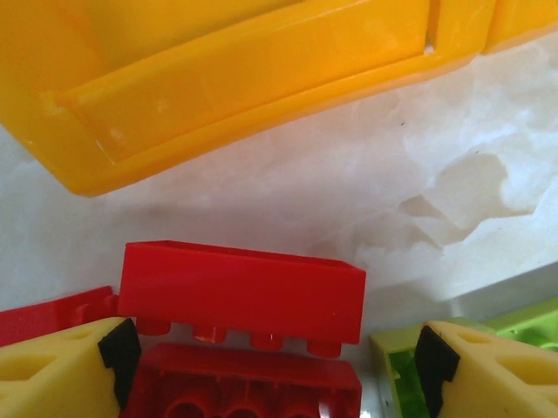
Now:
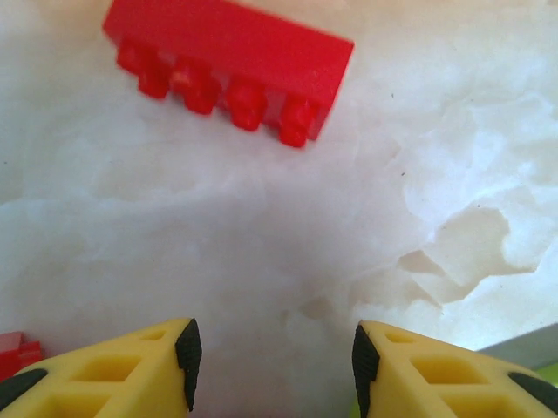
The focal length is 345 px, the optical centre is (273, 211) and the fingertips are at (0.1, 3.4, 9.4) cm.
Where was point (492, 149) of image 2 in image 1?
[490, 98]
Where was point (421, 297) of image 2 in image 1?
[422, 239]
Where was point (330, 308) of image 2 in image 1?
[334, 250]
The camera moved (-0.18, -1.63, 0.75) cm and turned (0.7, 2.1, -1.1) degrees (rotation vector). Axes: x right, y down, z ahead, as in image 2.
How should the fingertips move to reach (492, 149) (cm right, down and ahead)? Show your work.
In image 1: (490, 98)
Lens distortion: small
Corrected for the turn = (490, 98) rotated by (-0.7, -2.1, 1.1) degrees = (474, 109)
Shift in y = 109 - 149 = -40 px
Pixels from centre = 109 - 211 = -102 px
Depth = (focal length * move down - pixels from centre * move ahead) / shift = (345 * (-1.63) - (-102) * 0.75) / (-40) = (-562.35 - (-76.5)) / (-40) = -485.85 / (-40) = 12.1 cm
Right of the camera ≈ 7.8 cm
Down from the camera ≈ -2.2 cm
Offset = (right, down, depth) - fingertips = (7.8, -2.2, 12.1) - (0.1, 3.4, 9.4) = (7.7, -5.6, 2.7) cm
Between the fingers? no
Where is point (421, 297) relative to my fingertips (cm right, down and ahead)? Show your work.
In image 1: (422, 239)
Lens distortion: small
Corrected for the turn = (422, 239) rotated by (-0.7, -2.1, 1.1) degrees = (407, 245)
Shift in y = 245 - 297 = -52 px
Pixels from centre = 245 - 211 = 34 px
Depth = (focal length * move down - pixels from centre * move ahead) / shift = (345 * (-1.63) - 34 * 0.75) / (-52) = (-562.35 - 25.5) / (-52) = -587.85 / (-52) = 11.3 cm
Right of the camera = (x - centre x) * depth / focal length = (421 - 273) * 11.3 / 345 = 4.8 cm
Down from the camera = (y - centre y) * depth / focal length = (297 - 211) * 11.3 / 345 = 2.8 cm
Offset = (right, down, depth) - fingertips = (4.8, 2.8, 11.3) - (0.1, 3.4, 9.4) = (4.7, -0.6, 1.9) cm
Between the fingers? no
